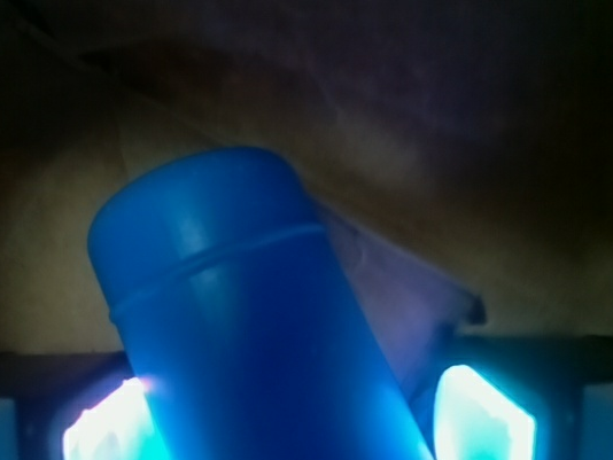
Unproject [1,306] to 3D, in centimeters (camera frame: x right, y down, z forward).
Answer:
(-7.1, 1.8, 7.9)

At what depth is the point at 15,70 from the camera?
8.0 centimetres

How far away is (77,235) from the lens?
0.263 feet

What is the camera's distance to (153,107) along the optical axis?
0.272 feet

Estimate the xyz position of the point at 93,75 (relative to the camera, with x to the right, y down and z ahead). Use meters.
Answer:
(-0.049, -0.036, 0.083)

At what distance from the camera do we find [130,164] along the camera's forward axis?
0.08 m

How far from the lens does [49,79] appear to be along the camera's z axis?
8.1 cm

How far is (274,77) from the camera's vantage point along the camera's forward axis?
0.08 m

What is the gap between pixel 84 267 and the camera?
0.08 metres

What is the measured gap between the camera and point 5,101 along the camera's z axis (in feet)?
0.26

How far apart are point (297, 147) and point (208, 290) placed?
0.124ft

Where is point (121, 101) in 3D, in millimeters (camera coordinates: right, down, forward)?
(-42, -29, 83)

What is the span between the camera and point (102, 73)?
8.3 cm
